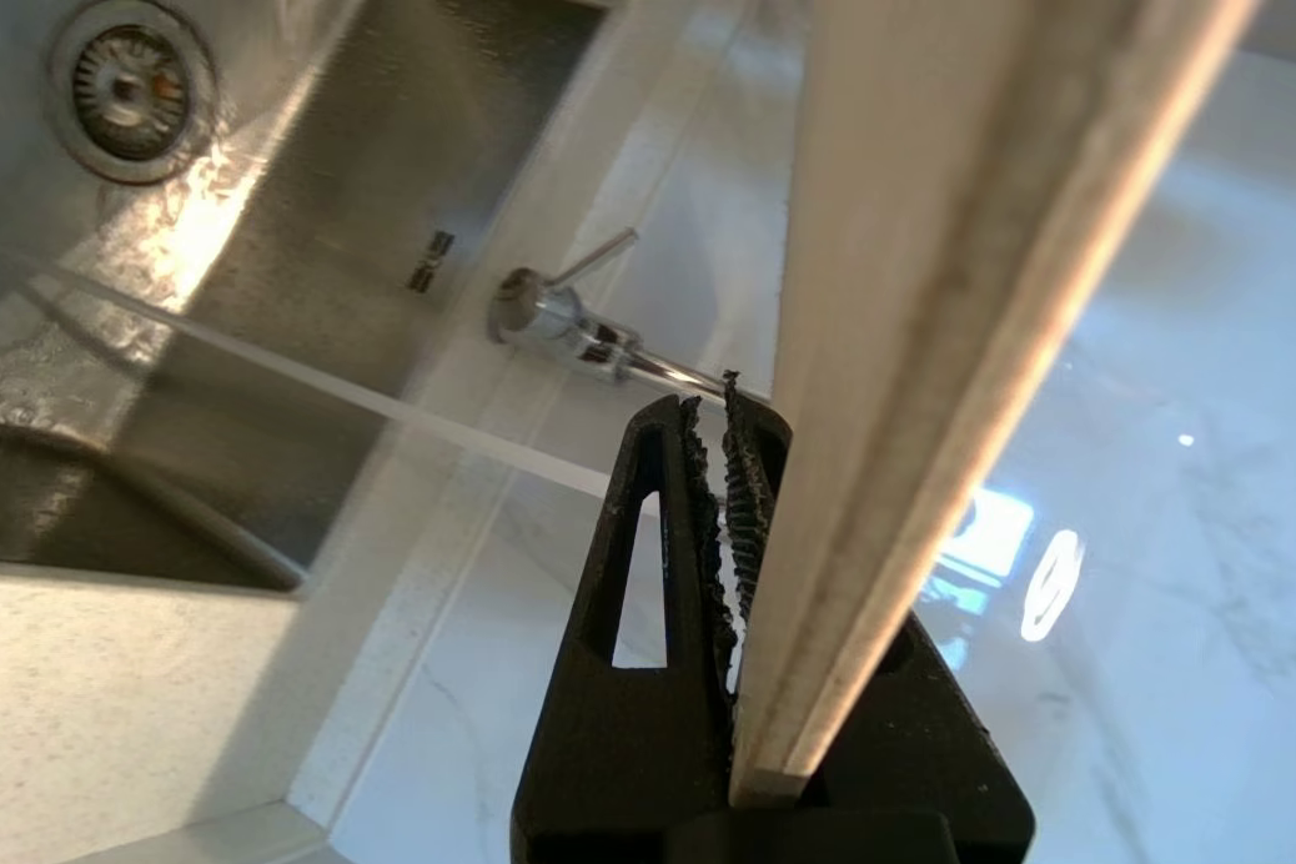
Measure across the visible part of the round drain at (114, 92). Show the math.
Real span: about 10.7 cm
Edges: (52, 98), (213, 83)
Apparent span = sqrt((213 - 52)^2 + (98 - 83)^2) = 162 px
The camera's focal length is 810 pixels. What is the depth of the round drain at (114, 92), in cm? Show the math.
Distance from the camera = focal length * real span / apparent span = 810 * 10.7 / 162 = 53.5 cm
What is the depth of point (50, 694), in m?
0.383
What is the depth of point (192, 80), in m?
0.546
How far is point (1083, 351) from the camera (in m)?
0.635
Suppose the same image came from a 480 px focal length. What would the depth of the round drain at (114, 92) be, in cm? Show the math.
Distance from the camera = focal length * real span / apparent span = 480 * 10.7 / 162 = 31.7 cm
